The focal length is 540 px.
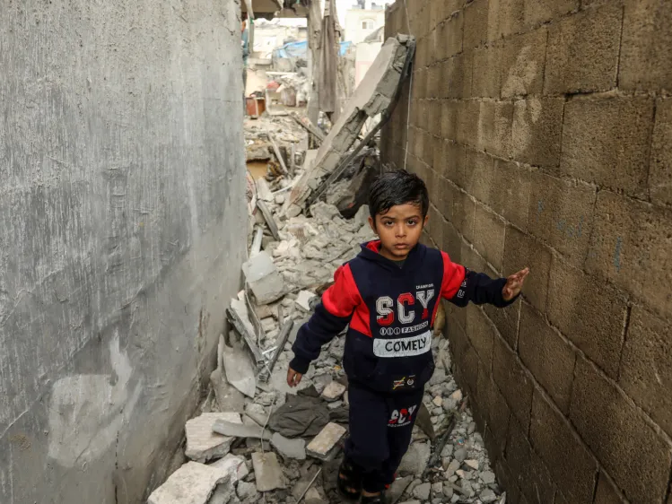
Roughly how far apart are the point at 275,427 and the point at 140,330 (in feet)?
3.91

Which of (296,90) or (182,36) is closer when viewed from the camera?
(182,36)

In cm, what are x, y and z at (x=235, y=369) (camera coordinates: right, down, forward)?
(-73, 87, 400)

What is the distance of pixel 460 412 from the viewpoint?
3.35 meters

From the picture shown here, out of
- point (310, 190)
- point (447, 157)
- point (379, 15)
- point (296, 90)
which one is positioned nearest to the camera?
point (447, 157)

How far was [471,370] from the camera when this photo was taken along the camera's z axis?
10.9ft

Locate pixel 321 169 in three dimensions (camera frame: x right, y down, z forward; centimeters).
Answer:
(-19, -111, 722)

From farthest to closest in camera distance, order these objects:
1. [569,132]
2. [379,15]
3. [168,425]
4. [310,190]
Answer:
[379,15] → [310,190] → [168,425] → [569,132]

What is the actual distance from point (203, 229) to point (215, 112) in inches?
37.7

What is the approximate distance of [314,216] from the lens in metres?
7.39

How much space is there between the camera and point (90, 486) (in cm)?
213

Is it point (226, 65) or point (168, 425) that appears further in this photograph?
point (226, 65)

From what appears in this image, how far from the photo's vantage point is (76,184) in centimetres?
197

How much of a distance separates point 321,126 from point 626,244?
44.4ft

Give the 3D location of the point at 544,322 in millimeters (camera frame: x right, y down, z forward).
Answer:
(858, 290, 2181)

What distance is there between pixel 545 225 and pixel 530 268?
232 mm

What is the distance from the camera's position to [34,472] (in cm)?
176

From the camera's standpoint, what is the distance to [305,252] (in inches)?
251

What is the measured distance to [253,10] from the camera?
10.5 metres

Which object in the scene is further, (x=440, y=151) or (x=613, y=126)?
(x=440, y=151)

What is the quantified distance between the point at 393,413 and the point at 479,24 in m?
2.30

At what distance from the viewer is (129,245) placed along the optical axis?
2479mm

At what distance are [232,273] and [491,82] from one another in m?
2.81
